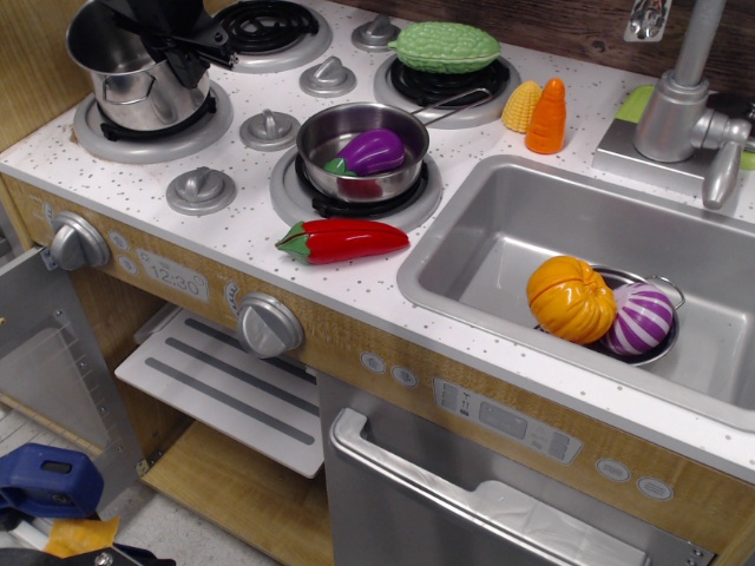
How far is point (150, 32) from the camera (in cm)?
49.8
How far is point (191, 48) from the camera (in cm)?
51.0
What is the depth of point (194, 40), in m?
0.491
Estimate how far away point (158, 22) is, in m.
0.485
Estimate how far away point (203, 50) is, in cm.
50.9
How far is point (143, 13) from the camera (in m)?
0.482
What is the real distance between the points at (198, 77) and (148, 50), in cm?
4.2
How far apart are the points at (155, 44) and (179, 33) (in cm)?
3.2
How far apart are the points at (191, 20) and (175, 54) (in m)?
0.029
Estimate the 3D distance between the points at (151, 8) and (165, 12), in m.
0.010
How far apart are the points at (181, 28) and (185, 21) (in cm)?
0.6
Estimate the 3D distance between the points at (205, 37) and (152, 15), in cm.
3.6
